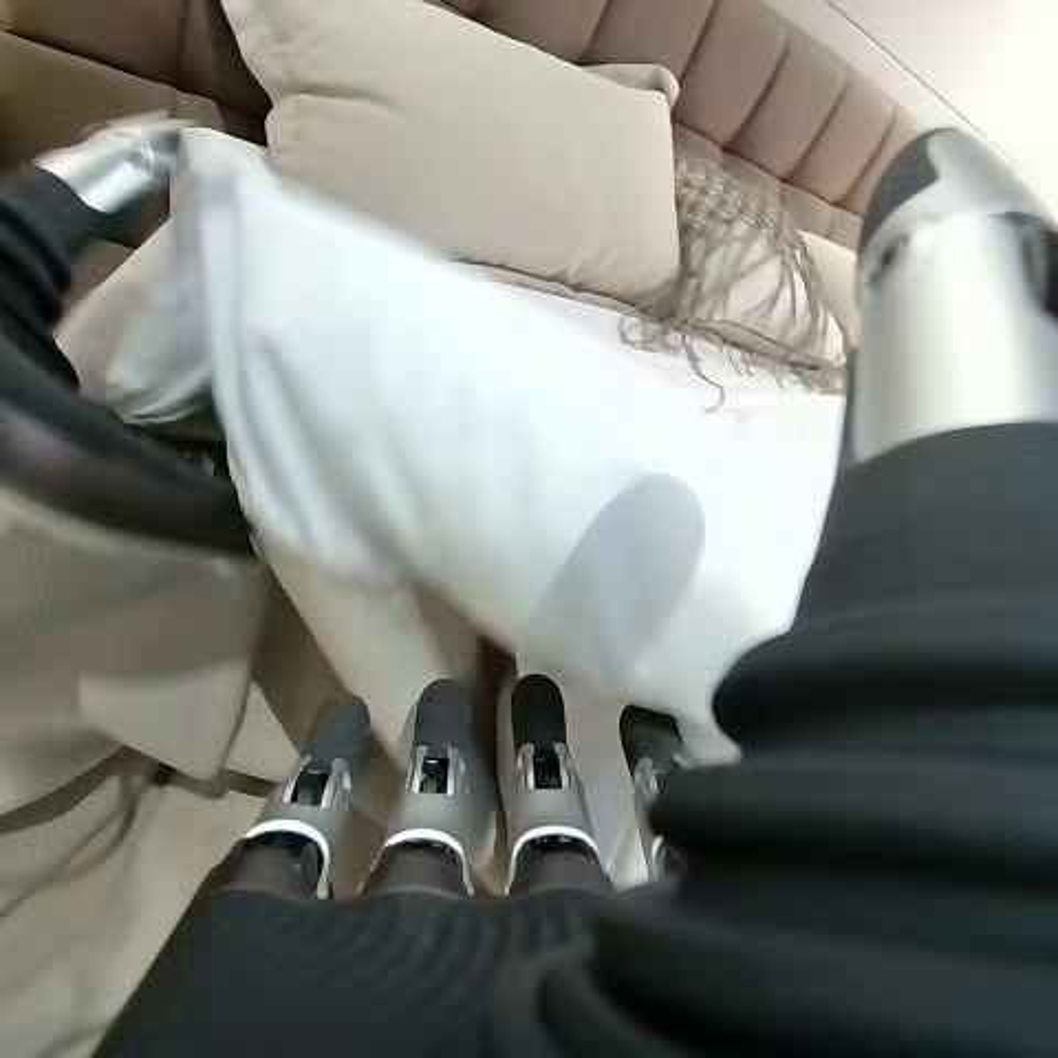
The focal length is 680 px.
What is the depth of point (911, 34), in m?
1.366
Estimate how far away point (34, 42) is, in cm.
76.6
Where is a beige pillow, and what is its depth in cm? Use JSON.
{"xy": [472, 168], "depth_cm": 79.9}
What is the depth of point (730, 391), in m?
0.946
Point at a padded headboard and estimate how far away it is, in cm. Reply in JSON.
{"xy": [759, 87], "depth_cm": 121.1}
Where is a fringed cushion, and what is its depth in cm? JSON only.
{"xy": [750, 311], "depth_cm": 104.8}
